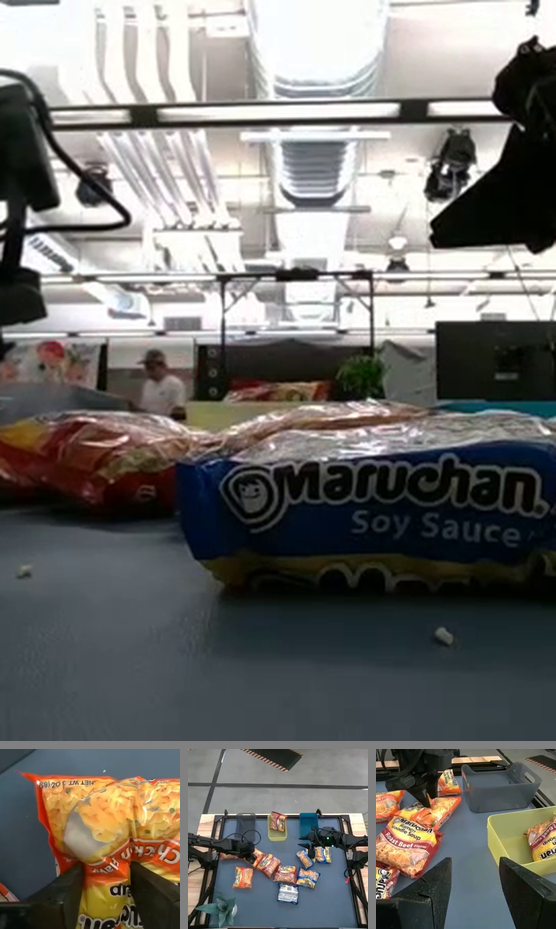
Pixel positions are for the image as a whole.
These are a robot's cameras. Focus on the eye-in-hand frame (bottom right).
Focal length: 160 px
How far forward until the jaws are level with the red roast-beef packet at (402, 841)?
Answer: 18.1 cm
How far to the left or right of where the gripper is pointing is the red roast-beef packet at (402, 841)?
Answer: 12.4 cm left
